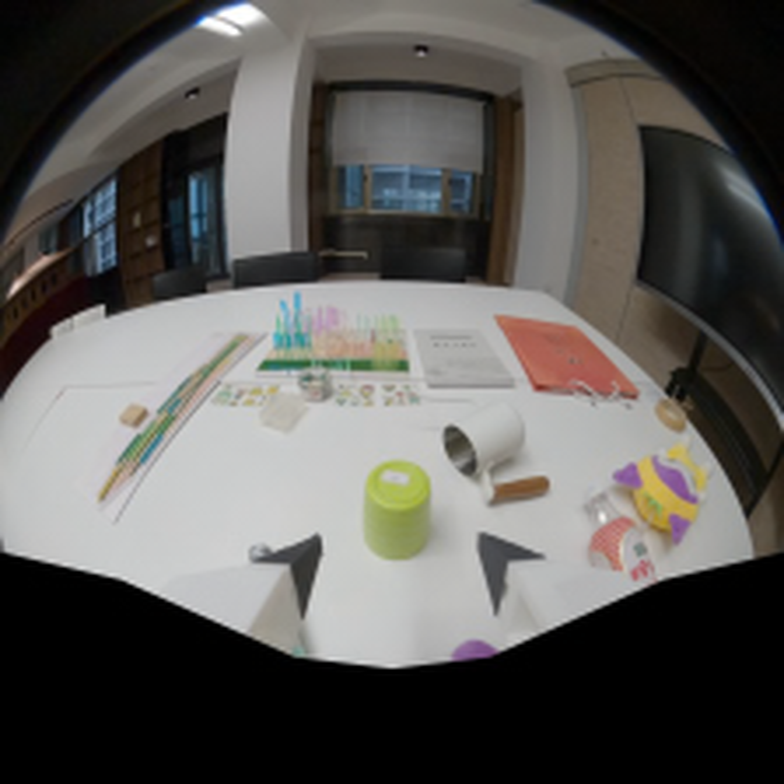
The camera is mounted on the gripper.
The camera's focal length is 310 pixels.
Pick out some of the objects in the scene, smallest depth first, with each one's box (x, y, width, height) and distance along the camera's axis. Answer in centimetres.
1. green cup: [364, 462, 66, 98], 25.0 cm
2. white metal mug: [444, 402, 81, 74], 34.2 cm
3. small glass jar: [298, 368, 34, 34], 49.4 cm
4. gray book: [413, 329, 101, 59], 60.9 cm
5. orange folder: [497, 315, 143, 84], 64.8 cm
6. black chair: [231, 252, 91, 35], 141.1 cm
7. black chair: [382, 248, 84, 36], 153.5 cm
8. black chair: [154, 266, 52, 35], 157.1 cm

